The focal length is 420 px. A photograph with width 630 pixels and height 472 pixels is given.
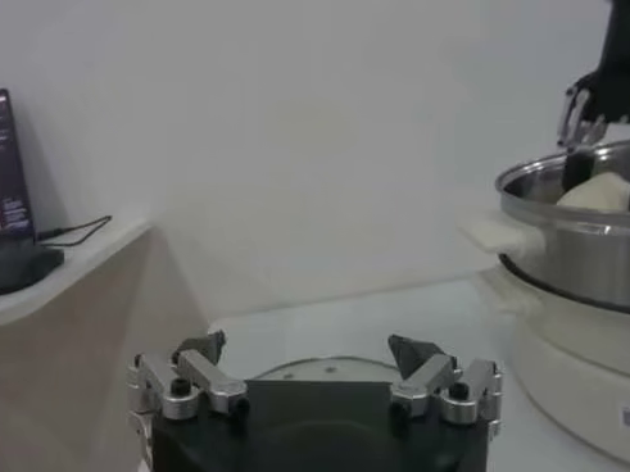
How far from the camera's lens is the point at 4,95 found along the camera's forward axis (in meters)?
0.649

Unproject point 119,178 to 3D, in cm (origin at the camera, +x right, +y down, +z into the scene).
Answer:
(-33.6, -9.8, 70.6)

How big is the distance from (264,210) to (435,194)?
11.08 inches

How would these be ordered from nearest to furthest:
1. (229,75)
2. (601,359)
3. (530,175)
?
(601,359) < (530,175) < (229,75)

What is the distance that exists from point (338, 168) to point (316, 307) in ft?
0.783

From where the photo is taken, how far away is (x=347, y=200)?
2.307 feet

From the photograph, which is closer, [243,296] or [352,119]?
[352,119]

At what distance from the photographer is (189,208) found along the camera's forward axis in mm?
716

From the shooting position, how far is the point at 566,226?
0.319 m

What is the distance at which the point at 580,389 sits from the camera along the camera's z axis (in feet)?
1.180

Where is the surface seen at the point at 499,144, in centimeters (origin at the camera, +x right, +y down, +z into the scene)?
(28.5, -14.2, 66.9)

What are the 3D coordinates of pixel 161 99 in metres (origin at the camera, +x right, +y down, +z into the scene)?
(-0.250, -0.221, 0.668)

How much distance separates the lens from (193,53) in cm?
64.7

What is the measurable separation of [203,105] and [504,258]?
499 millimetres

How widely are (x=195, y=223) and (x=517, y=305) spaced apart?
20.65 inches

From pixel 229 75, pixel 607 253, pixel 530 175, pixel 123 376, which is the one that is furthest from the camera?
pixel 123 376

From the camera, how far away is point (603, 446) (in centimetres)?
35.8

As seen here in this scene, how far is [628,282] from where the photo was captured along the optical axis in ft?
0.978

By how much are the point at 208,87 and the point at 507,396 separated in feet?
1.928

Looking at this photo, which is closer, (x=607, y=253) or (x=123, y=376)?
(x=607, y=253)

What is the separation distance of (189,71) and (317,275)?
0.395 m

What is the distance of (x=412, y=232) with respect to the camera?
714 mm
